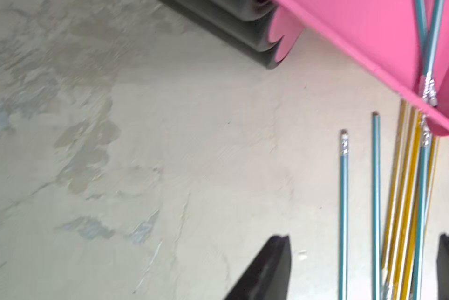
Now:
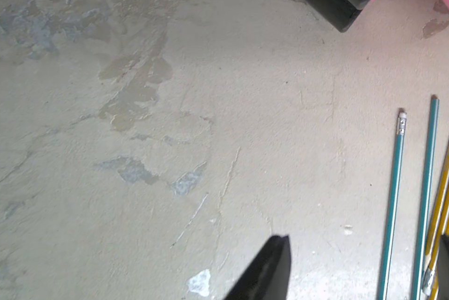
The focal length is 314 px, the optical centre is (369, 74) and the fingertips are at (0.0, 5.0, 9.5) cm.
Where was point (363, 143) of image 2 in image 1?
[309, 168]
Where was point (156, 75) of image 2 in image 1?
[105, 136]
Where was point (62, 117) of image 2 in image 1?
[22, 189]
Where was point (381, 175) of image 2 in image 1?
[330, 196]
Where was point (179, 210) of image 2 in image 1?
[136, 259]
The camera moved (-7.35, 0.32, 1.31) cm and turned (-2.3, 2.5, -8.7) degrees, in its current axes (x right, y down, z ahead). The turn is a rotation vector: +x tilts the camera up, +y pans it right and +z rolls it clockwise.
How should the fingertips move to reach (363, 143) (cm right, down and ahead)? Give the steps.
Same point in image 1: (309, 168)
Lens distortion: small
Without the rotation = (309, 168) rotated by (2.3, -2.5, 8.7) degrees = (283, 144)
Shift in x = 283 - 363 = -80 px
Pixels from centre = 283 - 369 = -86 px
Depth = (focal length × move right - pixels from centre × move ahead) / shift = (314 × (-7.35) - (-86) × 1.31) / (-80) = (-2307.9 - (-112.66)) / (-80) = -2195.24 / (-80) = 27.4 cm
Right of the camera ≈ -0.5 cm
Down from the camera ≈ 5.6 cm
From the fingertips = (right, down, depth) - fingertips = (-0.5, 5.6, 27.4) - (0.0, 5.0, 9.5) = (-0.5, 0.6, 17.9) cm
Between the fingers? no
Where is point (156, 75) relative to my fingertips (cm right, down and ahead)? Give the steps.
Same point in image 1: (105, 136)
Lens distortion: small
Without the rotation = (105, 136) rotated by (2.3, -2.5, 8.7) degrees = (76, 82)
Shift in x = 76 - 156 = -80 px
Pixels from centre = 76 - 369 = -293 px
Depth = (focal length × move right - pixels from centre × move ahead) / shift = (314 × (-7.35) - (-293) × 1.31) / (-80) = (-2307.9 - (-383.83)) / (-80) = -1924.07 / (-80) = 24.1 cm
Right of the camera = (x - centre x) × depth / focal length = (156 - 369) × 24.1 / 314 = -16.3 cm
Down from the camera = (y - centre y) × depth / focal length = (75 - 74) × 24.1 / 314 = 0.1 cm
From the fingertips = (right, down, depth) - fingertips = (-16.3, 0.1, 24.1) - (0.0, 5.0, 9.5) = (-16.3, -4.9, 14.6) cm
Between the fingers? no
